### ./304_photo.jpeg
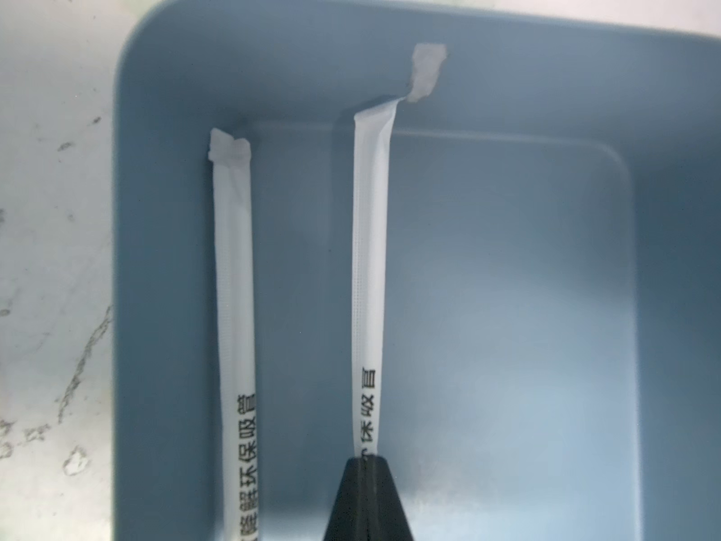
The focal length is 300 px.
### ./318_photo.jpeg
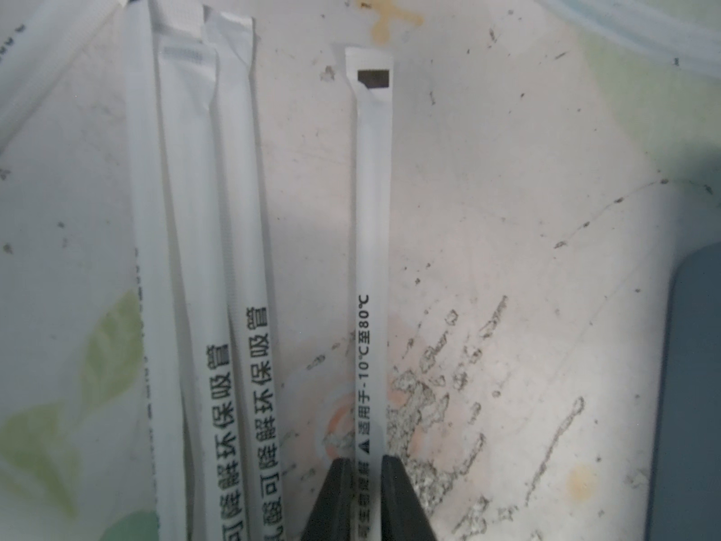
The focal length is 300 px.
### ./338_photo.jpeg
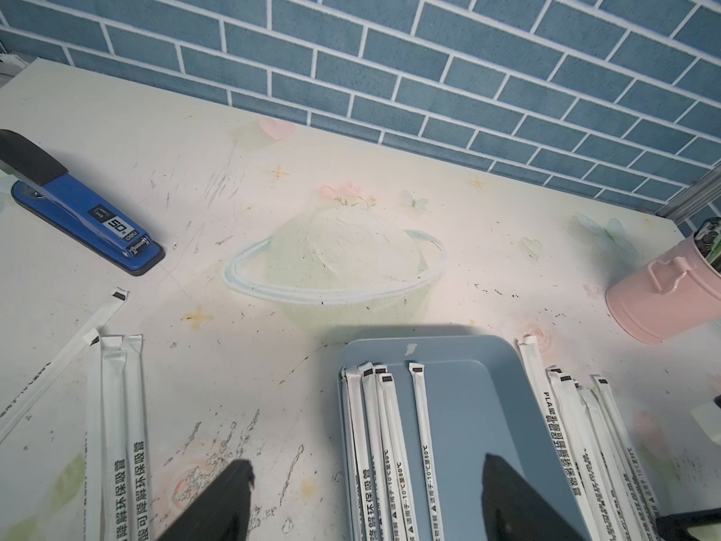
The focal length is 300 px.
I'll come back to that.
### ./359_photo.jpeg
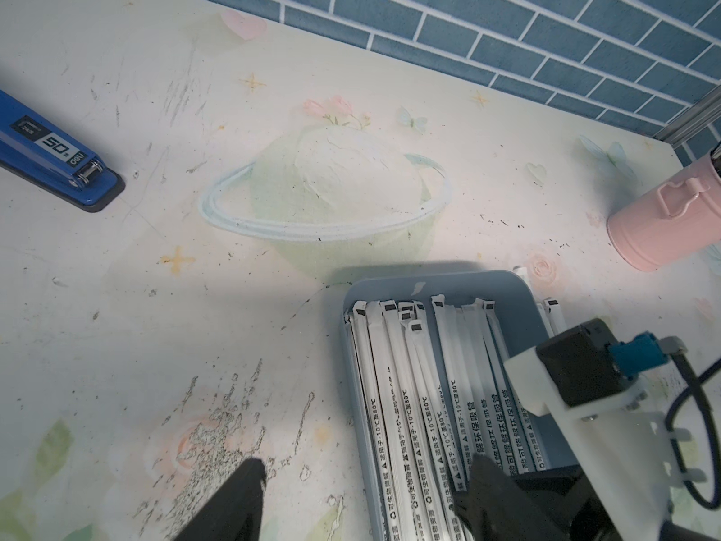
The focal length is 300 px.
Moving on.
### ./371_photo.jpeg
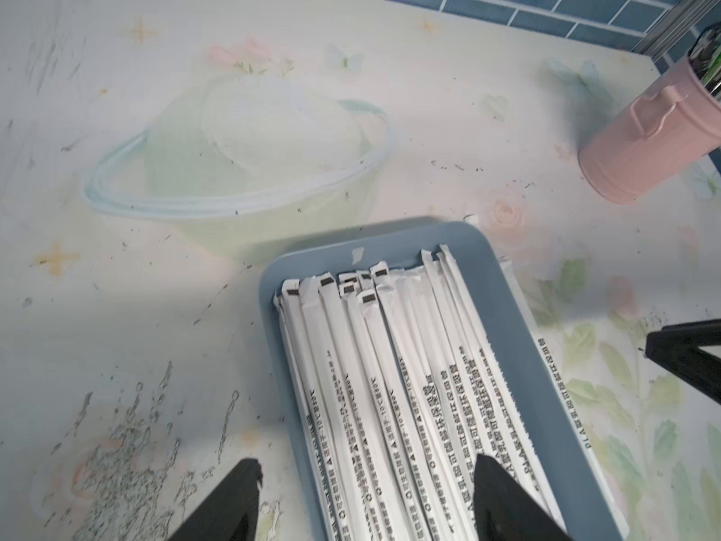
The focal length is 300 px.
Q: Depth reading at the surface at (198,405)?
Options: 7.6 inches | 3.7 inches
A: 7.6 inches
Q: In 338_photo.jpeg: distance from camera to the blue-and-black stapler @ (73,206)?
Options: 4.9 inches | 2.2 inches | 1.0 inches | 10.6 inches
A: 10.6 inches
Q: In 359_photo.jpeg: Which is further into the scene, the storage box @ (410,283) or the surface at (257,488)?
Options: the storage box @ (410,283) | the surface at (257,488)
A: the storage box @ (410,283)
